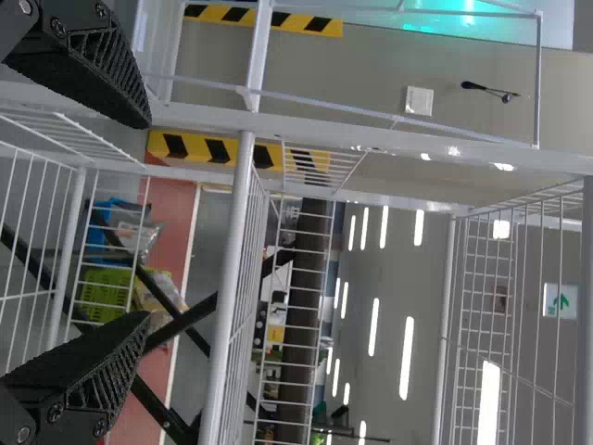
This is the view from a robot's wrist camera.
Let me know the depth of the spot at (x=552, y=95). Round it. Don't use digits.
one hundred fifty-nine centimetres

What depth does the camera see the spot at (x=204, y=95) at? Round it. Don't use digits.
one hundred fifty-eight centimetres

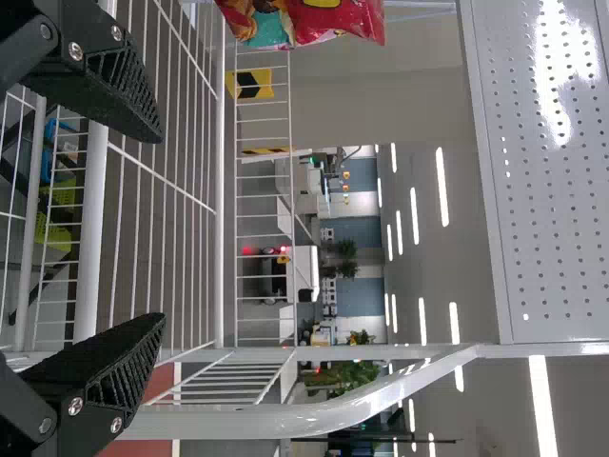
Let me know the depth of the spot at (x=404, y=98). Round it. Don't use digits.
one hundred seventy-nine centimetres

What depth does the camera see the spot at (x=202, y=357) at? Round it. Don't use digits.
forty-five centimetres

